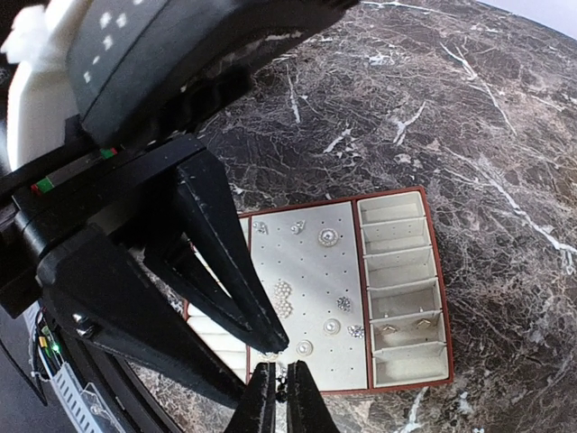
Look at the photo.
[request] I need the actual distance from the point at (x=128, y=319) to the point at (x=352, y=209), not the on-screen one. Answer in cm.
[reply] 20.6 centimeters
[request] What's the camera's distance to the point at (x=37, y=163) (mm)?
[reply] 71 millimeters
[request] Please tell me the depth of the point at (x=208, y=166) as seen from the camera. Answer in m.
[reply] 0.107 meters
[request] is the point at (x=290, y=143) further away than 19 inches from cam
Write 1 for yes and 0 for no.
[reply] 0
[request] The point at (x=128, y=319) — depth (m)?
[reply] 0.071 meters
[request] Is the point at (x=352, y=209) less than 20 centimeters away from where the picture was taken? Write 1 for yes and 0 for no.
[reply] 0
